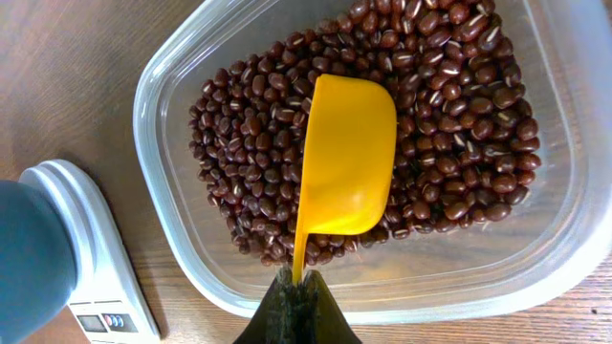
Which way should I jog the tool to line it up with the red-brown beans at pixel (435, 105), left or right? -> The lateral correction needed for the red-brown beans at pixel (435, 105) is to the right.
State the up/down offset of the yellow scoop at pixel (348, 157) from the gripper's pointing line in the gripper's own frame. -> The gripper's vertical error to the yellow scoop at pixel (348, 157), expressed in its own frame, is 3.4 cm up.
If you want to line up with the yellow scoop at pixel (348, 157), is it a left or a right move? -> In this image, the yellow scoop at pixel (348, 157) sits on the gripper's right.
Forward gap along the tool axis between gripper tips and the yellow scoop at pixel (348, 157)? -> Along the tool axis, the yellow scoop at pixel (348, 157) sits beyond the tool tip by 2.1 cm.
How much further along its pointing direction must the tool tip go to reach the level of the red-brown beans at pixel (435, 105)? -> For the fingertips to be even with the red-brown beans at pixel (435, 105), the arm must advance 3.9 cm.
